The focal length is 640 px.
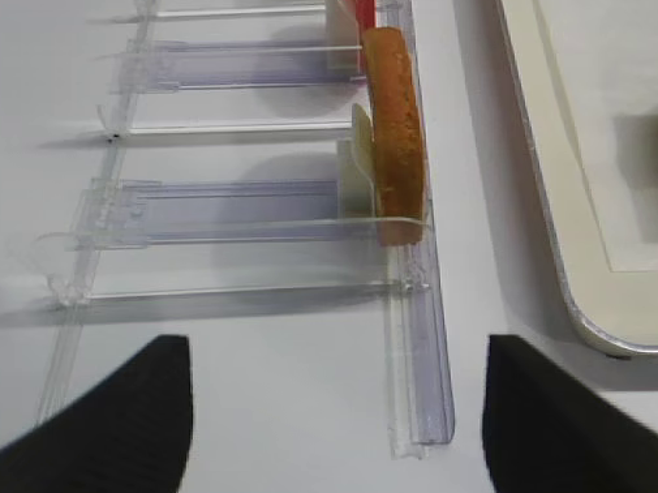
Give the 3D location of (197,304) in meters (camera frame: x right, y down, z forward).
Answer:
(-0.066, 0.029, 0.322)

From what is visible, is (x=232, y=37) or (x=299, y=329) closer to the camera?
(x=299, y=329)

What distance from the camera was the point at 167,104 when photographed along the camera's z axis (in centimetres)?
39.1

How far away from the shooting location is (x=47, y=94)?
39.9 centimetres

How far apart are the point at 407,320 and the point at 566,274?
79 millimetres

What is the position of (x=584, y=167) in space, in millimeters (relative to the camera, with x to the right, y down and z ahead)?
(139, -43, 347)

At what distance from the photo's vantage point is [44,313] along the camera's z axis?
0.32 meters

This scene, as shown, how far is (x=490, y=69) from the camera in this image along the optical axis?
39.7cm

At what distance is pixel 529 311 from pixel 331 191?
0.12m

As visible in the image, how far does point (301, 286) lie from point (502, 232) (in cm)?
11.1

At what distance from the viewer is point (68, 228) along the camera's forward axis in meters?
0.35

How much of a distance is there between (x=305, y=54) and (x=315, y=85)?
2.8 centimetres

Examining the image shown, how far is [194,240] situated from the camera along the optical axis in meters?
0.34

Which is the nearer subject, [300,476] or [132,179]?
[300,476]

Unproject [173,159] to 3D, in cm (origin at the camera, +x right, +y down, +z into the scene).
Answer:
(-8.9, -5.0, 36.8)

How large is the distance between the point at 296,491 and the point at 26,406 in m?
0.13

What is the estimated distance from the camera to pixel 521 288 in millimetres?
324

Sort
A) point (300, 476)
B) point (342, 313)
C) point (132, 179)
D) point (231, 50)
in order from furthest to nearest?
point (231, 50), point (132, 179), point (342, 313), point (300, 476)

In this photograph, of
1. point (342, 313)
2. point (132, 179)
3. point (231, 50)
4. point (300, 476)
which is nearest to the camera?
point (300, 476)

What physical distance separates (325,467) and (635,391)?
0.15 meters

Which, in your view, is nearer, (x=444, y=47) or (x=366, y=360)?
(x=366, y=360)

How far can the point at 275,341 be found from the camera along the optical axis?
312 millimetres

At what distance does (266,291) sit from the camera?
325 mm
